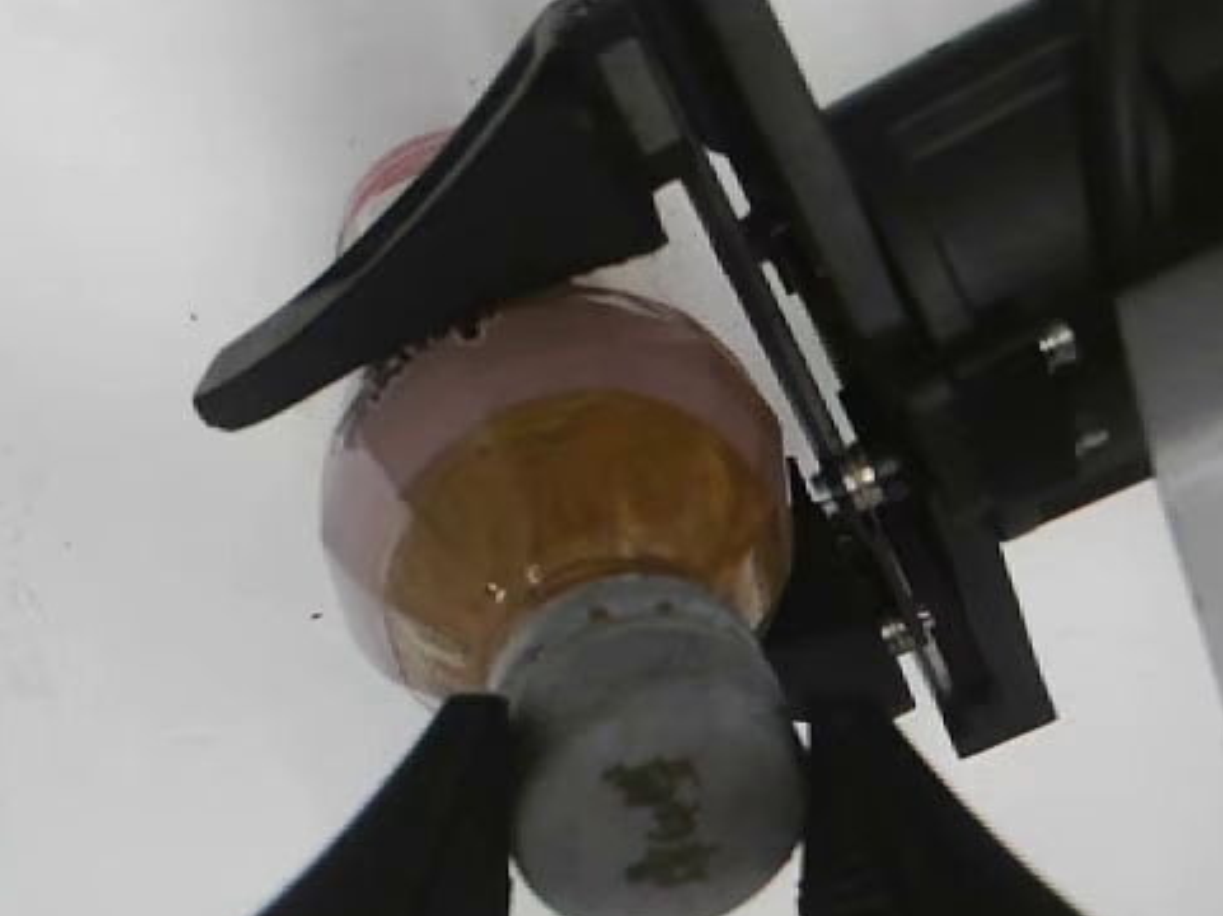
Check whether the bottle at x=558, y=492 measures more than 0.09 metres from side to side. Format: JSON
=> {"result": false}
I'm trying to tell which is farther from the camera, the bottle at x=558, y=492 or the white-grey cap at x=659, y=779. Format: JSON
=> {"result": "bottle"}
